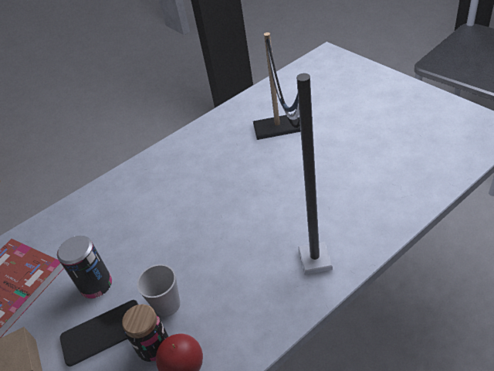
| depth at pixel (135, 130) | 2633 millimeters |
| lens-to-can near (85, 267) distance | 907 millimeters |
| the can near (85, 267)–the cup near (157, 285) distance | 137 millimeters |
| deeper object, the cup near (157, 285) vs the jar near (143, 331) | the cup |
| distance between the phone near (94, 335) and the jar near (143, 331) | 162 millimeters |
| deeper of pixel (492, 261) and the phone near (94, 335) | pixel (492, 261) |
| estimated 3D distance, pixel (492, 261) to pixel (215, 90) | 1301 millimeters |
| pixel (252, 326) camera range | 885 millimeters |
